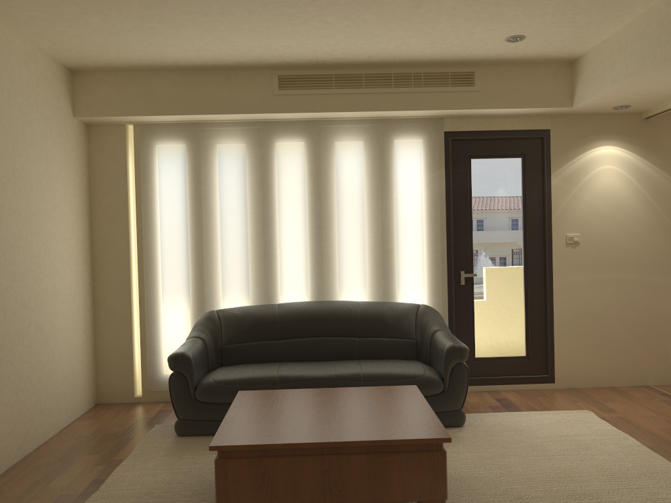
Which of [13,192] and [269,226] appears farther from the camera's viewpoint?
[269,226]

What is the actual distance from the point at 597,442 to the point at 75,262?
4387 mm

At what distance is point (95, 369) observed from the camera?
5.41m

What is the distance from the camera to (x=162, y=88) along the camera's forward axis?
5090 millimetres

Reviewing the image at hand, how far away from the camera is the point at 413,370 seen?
4.52 metres

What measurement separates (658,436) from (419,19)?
343 centimetres

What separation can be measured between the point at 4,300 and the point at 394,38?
11.0 feet

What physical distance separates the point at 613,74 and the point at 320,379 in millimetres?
3239

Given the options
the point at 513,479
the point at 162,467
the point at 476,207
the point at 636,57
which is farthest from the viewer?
the point at 476,207

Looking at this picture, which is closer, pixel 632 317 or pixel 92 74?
pixel 92 74

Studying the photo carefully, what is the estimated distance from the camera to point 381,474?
9.43 feet

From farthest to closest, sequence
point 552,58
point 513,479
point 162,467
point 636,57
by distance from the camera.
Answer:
point 552,58 > point 636,57 > point 162,467 > point 513,479

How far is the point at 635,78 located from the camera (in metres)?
4.26

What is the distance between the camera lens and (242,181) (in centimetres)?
541

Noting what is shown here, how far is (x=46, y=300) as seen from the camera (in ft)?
14.7

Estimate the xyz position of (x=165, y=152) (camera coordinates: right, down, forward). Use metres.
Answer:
(-1.57, -0.92, 5.38)

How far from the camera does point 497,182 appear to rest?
18.2ft

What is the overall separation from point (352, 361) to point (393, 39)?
257cm

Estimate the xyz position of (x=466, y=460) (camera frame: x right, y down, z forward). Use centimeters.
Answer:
(86, 137, 381)

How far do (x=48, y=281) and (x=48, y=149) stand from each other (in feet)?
3.44

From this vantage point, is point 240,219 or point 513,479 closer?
point 513,479

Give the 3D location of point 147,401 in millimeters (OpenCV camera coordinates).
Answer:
(-1757, 1408, 5439)

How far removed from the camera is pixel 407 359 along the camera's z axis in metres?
5.03
